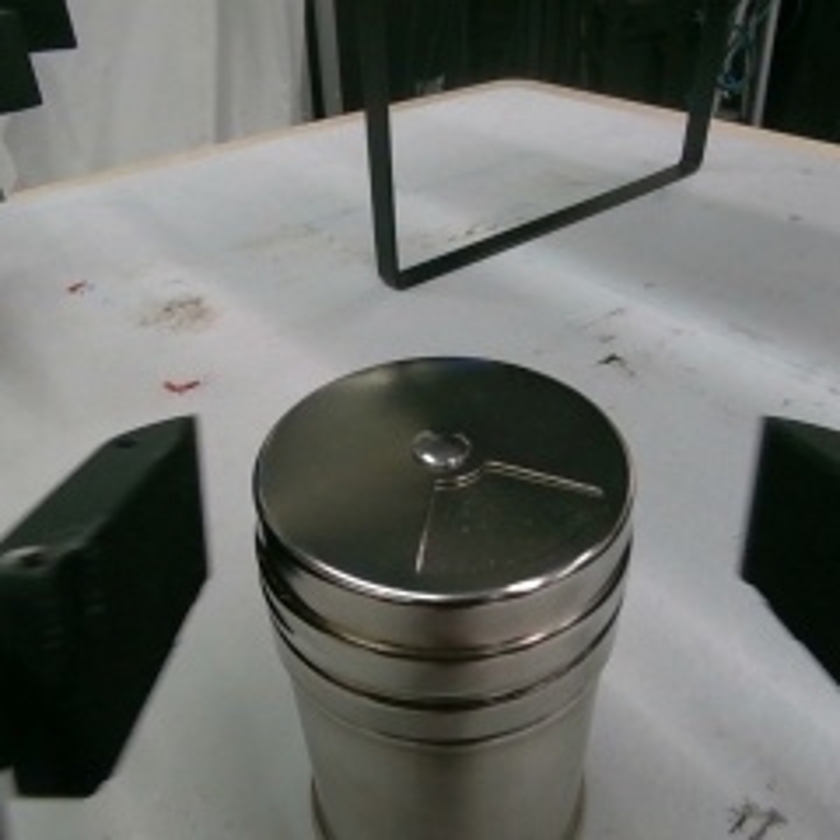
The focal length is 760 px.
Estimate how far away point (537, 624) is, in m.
0.069
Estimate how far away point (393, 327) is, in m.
0.267
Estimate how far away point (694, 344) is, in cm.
24.9
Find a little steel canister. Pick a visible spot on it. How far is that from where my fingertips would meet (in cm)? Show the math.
Where the fingertips would meet: at (465, 462), depth ≈ 11.2 cm
Little steel canister: at (446, 474), depth ≈ 7.9 cm
Ahead = object depth − fingertip depth = 7.9 − 11.2 = -3.3 cm
Right of the fingertips ≈ -0.5 cm
Down from the fingertips ≈ -0.1 cm
Total distance = √(ahead² + right² + down²) = √((-3.3)² + (-0.5)² + (-0.1)²) = 3.3 cm
